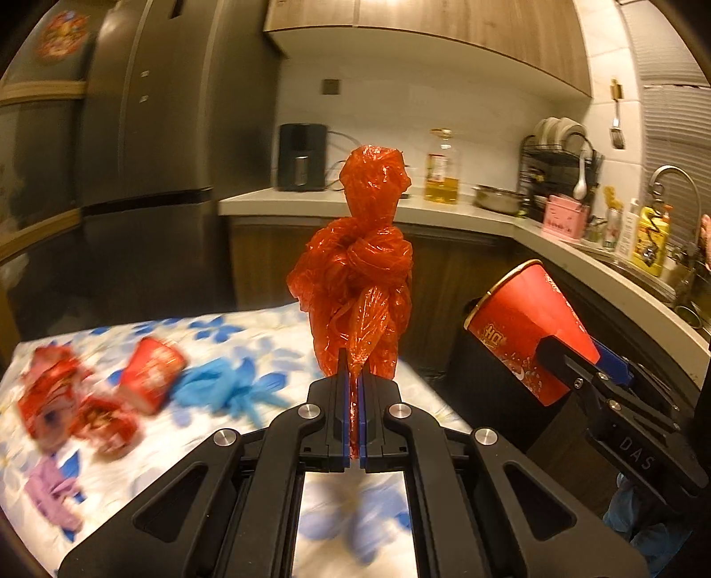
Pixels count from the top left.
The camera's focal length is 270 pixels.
Prompt: The spot at pixel (334, 286) is how far from the spot at pixel (452, 338)? Report lengths in millimetres. Leave out the unit.
Response: 973

Prompt: I'd like to know which is nearer the camera: the spot at pixel (446, 191) or the spot at pixel (347, 232).
Response: spot at pixel (347, 232)

Prompt: Work out how far the spot at pixel (362, 311) is from the spot at pixel (525, 218). Report lengths in millimetres. Leave out the unit.
Response: 1346

Prompt: Is the spot at pixel (362, 311) set back farther from the camera than the spot at pixel (463, 86)?
Response: no

Prompt: Distance between the spot at pixel (446, 191) and the spot at pixel (347, 232) please
Report lengths in millimetres. Leave out the unit.
Response: 1103

